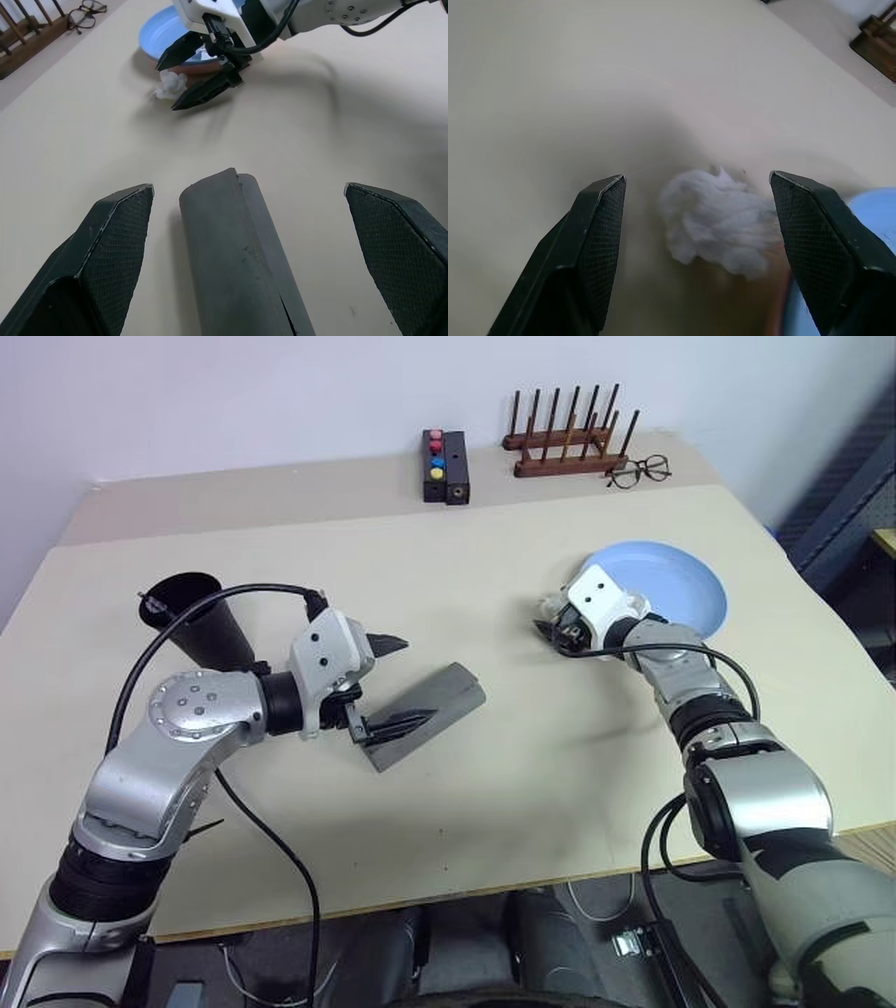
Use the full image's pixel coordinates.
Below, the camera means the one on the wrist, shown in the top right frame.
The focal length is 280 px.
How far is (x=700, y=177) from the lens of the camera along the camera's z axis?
0.12 metres

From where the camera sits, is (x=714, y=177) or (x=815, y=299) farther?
(x=714, y=177)

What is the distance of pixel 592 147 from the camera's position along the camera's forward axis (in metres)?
0.12

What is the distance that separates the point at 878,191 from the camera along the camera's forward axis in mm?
138

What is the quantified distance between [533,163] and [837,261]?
99 mm

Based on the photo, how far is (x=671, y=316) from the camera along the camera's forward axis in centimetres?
9.0

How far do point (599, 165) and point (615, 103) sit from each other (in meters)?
0.04

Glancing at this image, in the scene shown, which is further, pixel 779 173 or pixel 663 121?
pixel 663 121

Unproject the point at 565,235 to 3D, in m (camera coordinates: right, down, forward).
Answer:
(-0.024, 0.016, 0.064)

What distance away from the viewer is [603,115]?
0.418 ft

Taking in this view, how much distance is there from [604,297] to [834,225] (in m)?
0.06

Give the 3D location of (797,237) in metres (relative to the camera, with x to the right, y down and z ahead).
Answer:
(0.037, 0.020, 0.080)

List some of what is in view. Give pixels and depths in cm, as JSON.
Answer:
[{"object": "small white crumpled wad", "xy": [717, 223], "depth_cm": 10.8}]

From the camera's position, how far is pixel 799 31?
0.29m

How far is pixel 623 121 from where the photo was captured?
13.0cm

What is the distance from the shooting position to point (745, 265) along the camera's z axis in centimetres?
10.5

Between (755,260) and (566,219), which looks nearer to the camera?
(566,219)

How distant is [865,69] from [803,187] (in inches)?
12.40
